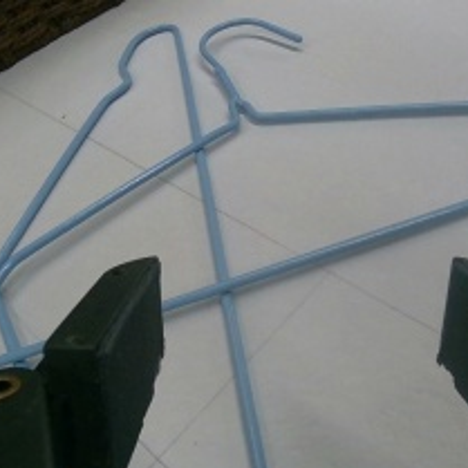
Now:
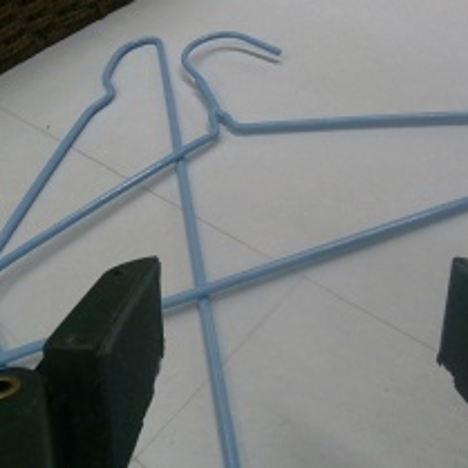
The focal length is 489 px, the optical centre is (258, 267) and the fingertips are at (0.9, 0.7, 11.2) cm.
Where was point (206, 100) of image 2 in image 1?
[225, 90]
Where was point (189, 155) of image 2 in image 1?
[208, 146]
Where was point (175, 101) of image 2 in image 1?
[193, 90]
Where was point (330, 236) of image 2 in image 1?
[356, 230]
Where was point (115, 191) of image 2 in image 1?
[133, 182]
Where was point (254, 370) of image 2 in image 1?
[279, 369]
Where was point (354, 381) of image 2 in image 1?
[384, 381]
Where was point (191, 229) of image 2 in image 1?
[212, 222]
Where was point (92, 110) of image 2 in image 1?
[109, 100]
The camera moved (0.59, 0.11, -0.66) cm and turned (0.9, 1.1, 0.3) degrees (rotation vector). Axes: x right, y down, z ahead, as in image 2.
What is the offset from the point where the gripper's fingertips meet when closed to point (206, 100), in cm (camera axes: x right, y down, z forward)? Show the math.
Match in image 1: (225, 90)
Lens distortion: small
Without the rotation = (225, 90) rotated by (-0.9, -1.1, -0.3) degrees = (215, 99)
Shift in x = 215 - 206 = 9 px, too small to triangulate
Estimated depth: about 29.3 cm
Right of the camera = (x - centre x) * depth / focal length = (206 - 258) * 29.3 / 489 = -3.1 cm
Down from the camera = (y - centre y) * depth / focal length = (100 - 267) * 29.3 / 489 = -10.0 cm
Offset = (right, down, depth) - fingertips = (-3.1, -10.0, 29.3) - (0.9, 0.7, 11.2) = (-4.0, -10.7, 18.1) cm
Between the fingers? no
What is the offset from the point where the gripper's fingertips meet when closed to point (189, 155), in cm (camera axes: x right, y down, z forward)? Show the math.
Match in image 1: (208, 146)
Lens distortion: small
Without the rotation = (208, 146) rotated by (-0.9, -1.1, -0.3) degrees = (198, 154)
Shift in x = 198 - 189 = 9 px, too small to triangulate
Estimated depth: about 26.0 cm
Right of the camera = (x - centre x) * depth / focal length = (189 - 258) * 26.0 / 489 = -3.7 cm
Down from the camera = (y - centre y) * depth / focal length = (155 - 267) * 26.0 / 489 = -6.0 cm
Offset = (right, down, depth) - fingertips = (-3.7, -6.0, 26.0) - (0.9, 0.7, 11.2) = (-4.6, -6.7, 14.8) cm
Between the fingers? no
